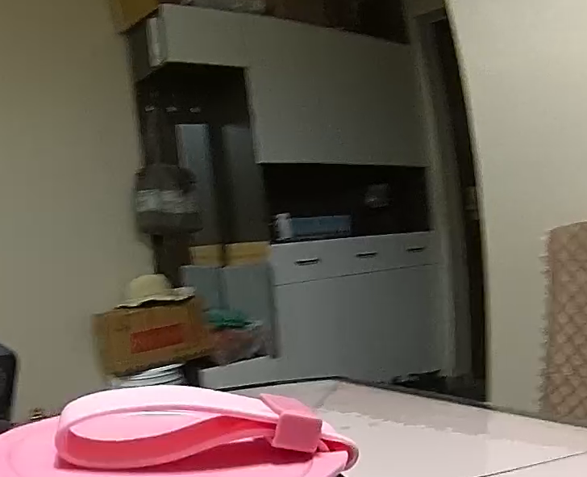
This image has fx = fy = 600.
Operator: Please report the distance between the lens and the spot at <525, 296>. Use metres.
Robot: I'd say 1.427 m.
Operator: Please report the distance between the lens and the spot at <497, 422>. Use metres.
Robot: I'd say 0.601 m.
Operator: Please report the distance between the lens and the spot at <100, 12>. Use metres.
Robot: I'd say 2.537 m.
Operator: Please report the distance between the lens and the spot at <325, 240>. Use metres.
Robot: I'd say 2.795 m.
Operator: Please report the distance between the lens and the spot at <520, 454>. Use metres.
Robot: I'd say 0.509 m.
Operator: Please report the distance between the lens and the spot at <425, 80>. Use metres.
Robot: I'd say 3.292 m.
